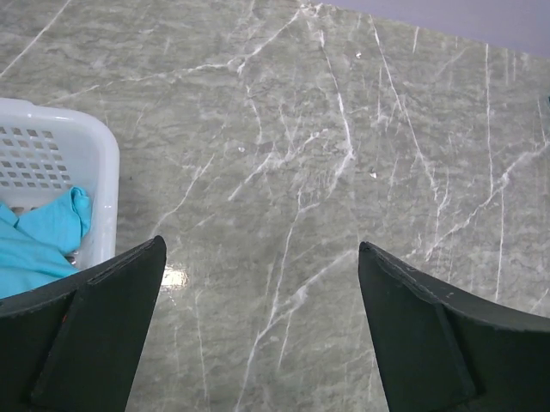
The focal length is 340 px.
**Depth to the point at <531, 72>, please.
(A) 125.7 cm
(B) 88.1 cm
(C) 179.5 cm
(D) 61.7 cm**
D

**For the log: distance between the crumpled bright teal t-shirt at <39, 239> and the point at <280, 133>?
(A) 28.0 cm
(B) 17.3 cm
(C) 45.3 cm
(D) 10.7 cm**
A

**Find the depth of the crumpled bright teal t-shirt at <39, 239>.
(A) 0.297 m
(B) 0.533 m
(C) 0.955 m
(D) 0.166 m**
A

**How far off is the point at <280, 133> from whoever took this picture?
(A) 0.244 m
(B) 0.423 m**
B

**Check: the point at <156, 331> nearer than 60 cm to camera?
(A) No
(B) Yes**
B

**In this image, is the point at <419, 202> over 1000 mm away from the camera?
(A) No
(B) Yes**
A

